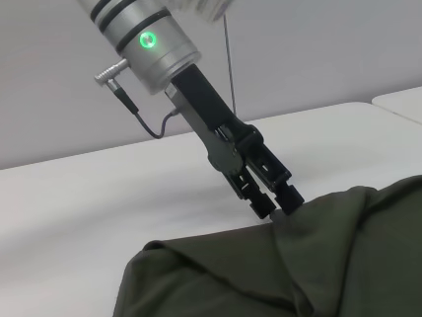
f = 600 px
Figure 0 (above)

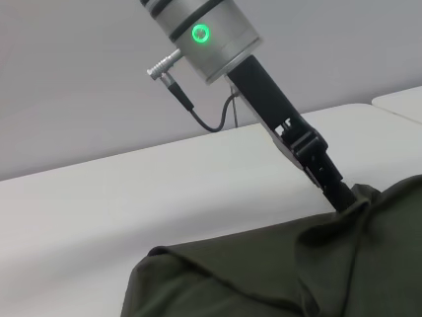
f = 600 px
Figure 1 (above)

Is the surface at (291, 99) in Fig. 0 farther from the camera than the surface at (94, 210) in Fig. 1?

Yes.

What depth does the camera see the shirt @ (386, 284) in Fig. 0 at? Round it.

44 centimetres.

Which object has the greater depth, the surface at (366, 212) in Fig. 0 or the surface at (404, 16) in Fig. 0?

The surface at (404, 16) in Fig. 0.

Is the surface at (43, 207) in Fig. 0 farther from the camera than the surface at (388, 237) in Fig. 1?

Yes.

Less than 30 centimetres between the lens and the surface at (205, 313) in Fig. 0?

No.

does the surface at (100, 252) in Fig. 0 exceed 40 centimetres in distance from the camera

Yes.

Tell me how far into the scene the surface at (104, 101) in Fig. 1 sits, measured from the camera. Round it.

82 centimetres.

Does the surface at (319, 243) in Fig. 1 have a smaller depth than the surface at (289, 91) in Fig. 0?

Yes.

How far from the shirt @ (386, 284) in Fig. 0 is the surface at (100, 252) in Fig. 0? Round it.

26 centimetres.

